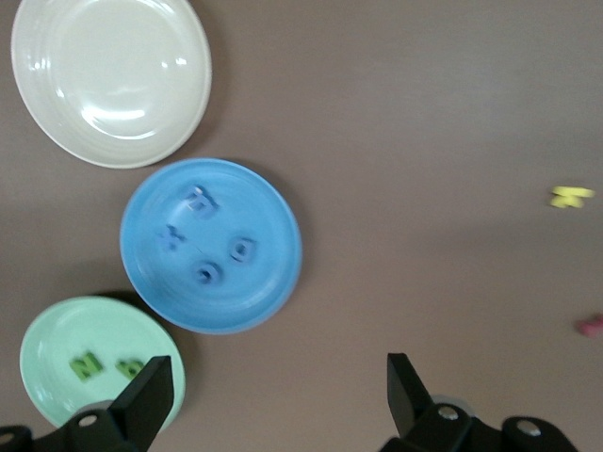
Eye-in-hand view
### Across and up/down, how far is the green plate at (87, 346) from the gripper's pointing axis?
Left: 25.6cm; down: 12.1cm

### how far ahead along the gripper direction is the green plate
27.7cm

